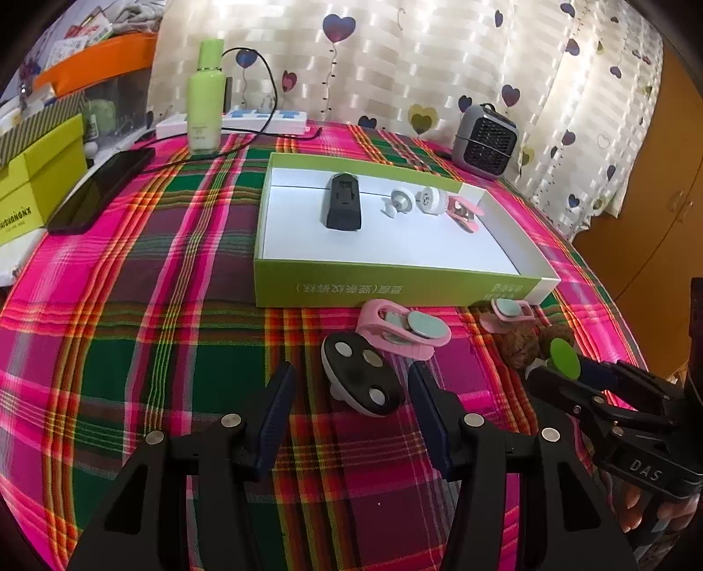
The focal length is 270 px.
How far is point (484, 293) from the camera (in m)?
0.173
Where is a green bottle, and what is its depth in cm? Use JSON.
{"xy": [211, 88], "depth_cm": 20.8}
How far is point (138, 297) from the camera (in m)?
0.130
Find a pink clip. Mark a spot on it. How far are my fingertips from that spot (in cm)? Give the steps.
Where the fingertips would meet: pixel (350, 369), depth ≈ 13.1 cm
Pink clip: pixel (372, 326), depth ≈ 13.4 cm
Forward = object depth - fingertip depth = 13.4 - 13.1 = 0.3 cm
Right of the fingertips ≈ 1.1 cm
Down from the fingertips ≈ -2.1 cm
Total distance = sqrt(forward^2 + right^2 + down^2) = sqrt(0.3^2 + 1.1^2 + (-2.1)^2) = 2.4 cm
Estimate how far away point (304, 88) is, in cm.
41.3
